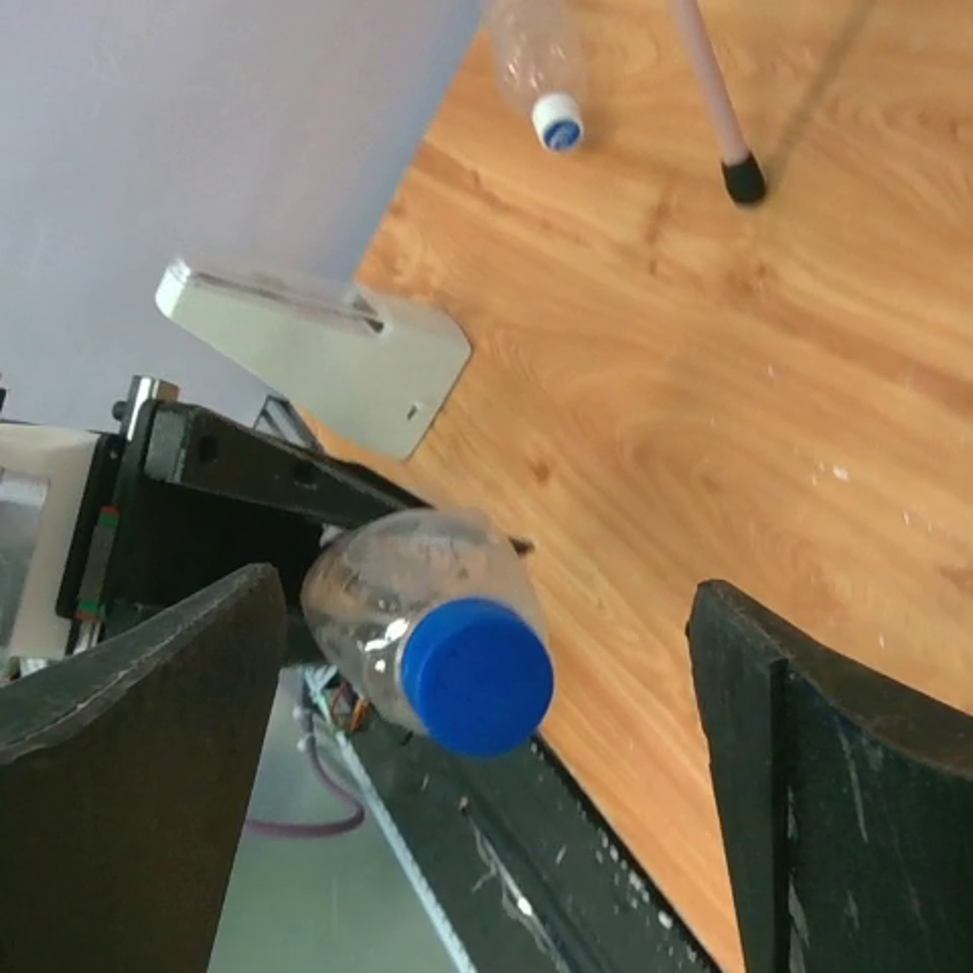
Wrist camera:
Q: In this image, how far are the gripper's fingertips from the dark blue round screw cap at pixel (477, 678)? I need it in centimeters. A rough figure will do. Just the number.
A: 3
